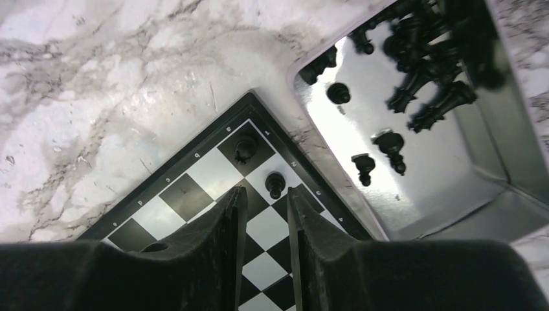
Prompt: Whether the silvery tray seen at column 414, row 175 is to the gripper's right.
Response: yes

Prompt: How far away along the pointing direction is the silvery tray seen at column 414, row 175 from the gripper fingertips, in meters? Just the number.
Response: 0.057

